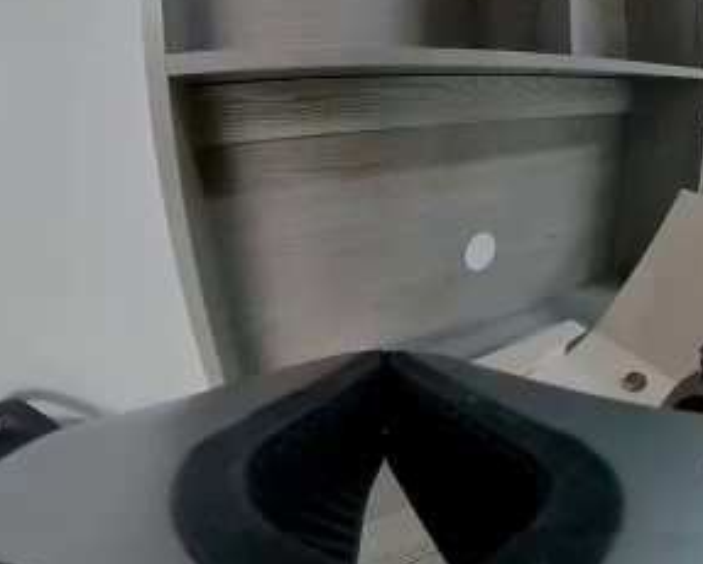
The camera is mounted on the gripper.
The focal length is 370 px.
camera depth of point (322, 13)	28.3 centimeters
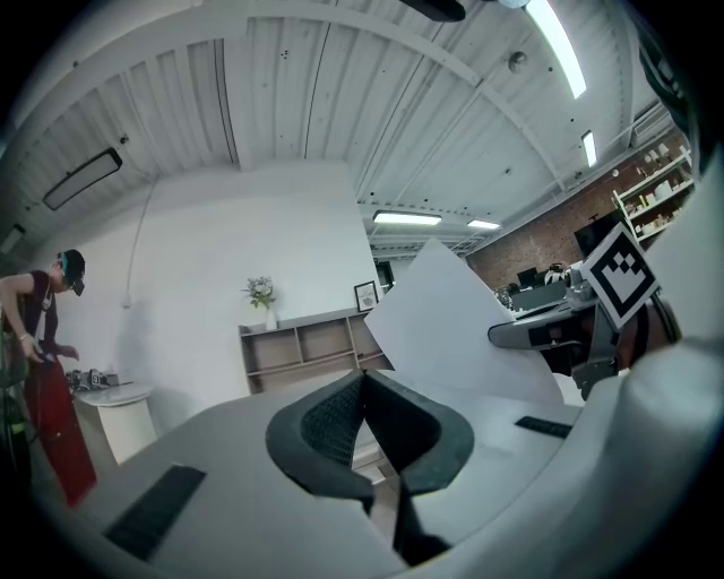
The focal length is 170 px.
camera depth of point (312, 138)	135.6 centimeters
